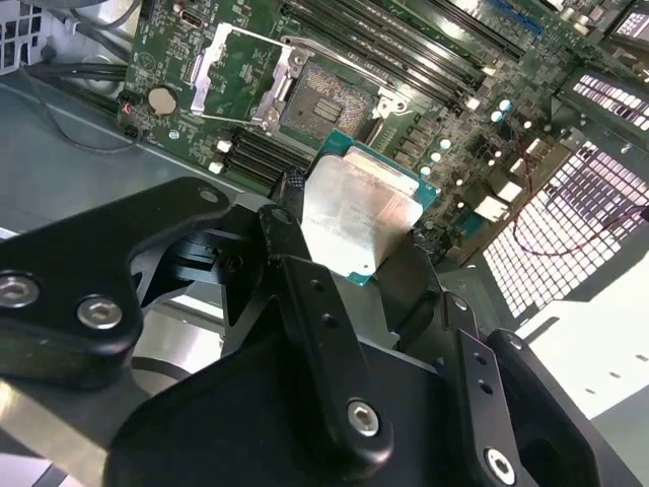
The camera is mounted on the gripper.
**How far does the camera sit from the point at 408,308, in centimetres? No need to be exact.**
13

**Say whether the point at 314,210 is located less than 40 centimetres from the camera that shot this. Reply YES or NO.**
YES

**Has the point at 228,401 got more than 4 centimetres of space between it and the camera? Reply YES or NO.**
YES

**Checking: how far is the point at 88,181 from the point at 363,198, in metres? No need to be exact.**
0.21

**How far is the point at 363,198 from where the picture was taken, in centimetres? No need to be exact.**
14

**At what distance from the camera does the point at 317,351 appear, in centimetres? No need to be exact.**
7

